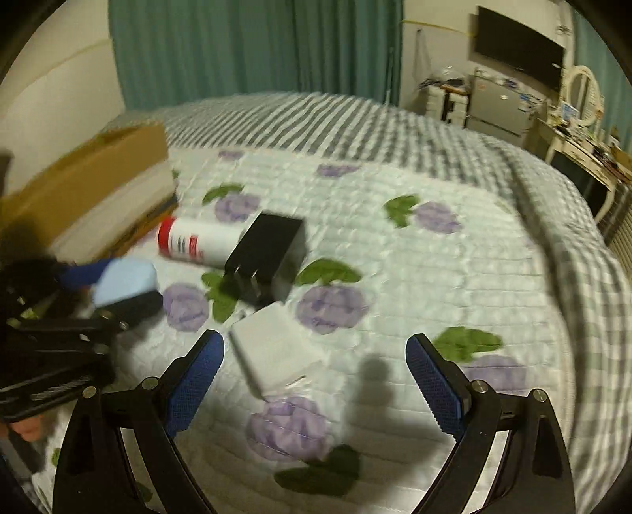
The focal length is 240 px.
Prompt: Give the depth of the white charger at <277, 352> relative to the camera. Reply in plain English.
Response: 5.3 inches or so.

Prompt: Give the depth of the spot at <300, 436> relative to the camera. Reply in plain English.
Response: 4.3 inches or so.

Prompt: Give the depth of the spot at <453, 396> relative to the camera. Reply in plain English.
Response: 2.5 inches or so.

